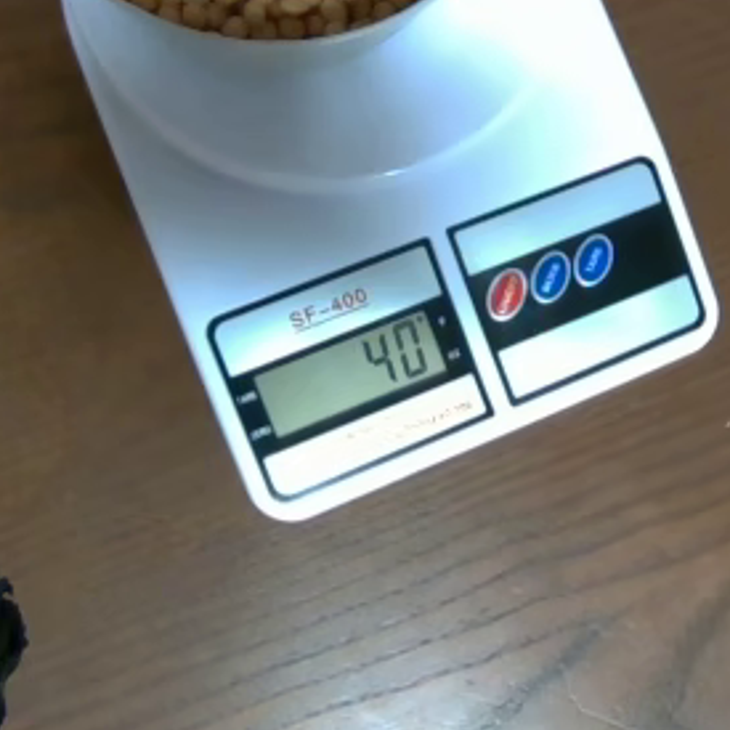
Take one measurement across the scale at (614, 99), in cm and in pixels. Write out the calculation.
Real size ≈ 14.9 cm
Edge pixels: (154, 254), (627, 70)
Apparent size = √((627 - 154)² + (254 - 70)²) = 508 px
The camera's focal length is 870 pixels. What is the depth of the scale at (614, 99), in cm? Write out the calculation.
Distance = focal length × real size / apparent size = 870 × 14.9 / 508 = 25.5 cm
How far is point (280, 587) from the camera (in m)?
0.25
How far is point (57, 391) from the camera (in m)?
0.25
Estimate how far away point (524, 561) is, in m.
0.27
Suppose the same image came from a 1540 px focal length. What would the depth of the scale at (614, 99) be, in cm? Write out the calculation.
Distance = focal length × real size / apparent size = 1540 × 14.9 / 508 = 45.2 cm
